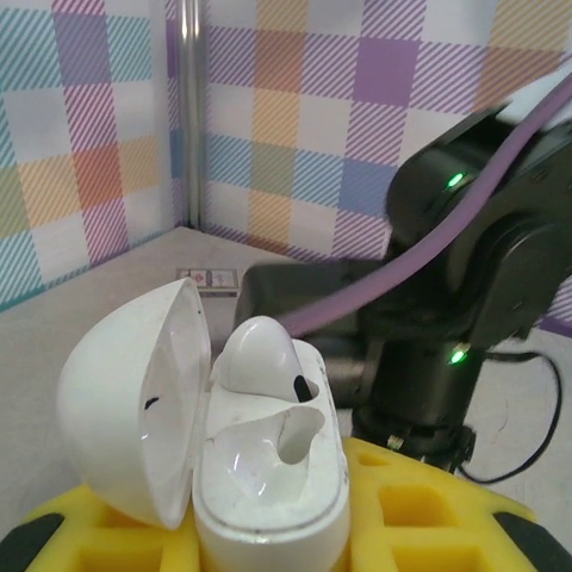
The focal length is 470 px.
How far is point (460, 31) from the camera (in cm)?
61.8
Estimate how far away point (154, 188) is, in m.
0.841
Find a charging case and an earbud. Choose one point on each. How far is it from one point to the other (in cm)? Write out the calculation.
Charging case: pixel (162, 428), depth ≈ 5.7 cm
Earbud: pixel (260, 364), depth ≈ 7.4 cm
Gap across the image ≈ 1.3 cm
Depth gap = 7.4 − 5.7 = 1.7 cm
Distance = √(gap across the image² + depth gap²) = √(1.3² + 1.7²) = 2.1 cm
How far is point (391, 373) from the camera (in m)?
0.226
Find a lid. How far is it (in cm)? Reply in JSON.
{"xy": [135, 374], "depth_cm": 5.4}
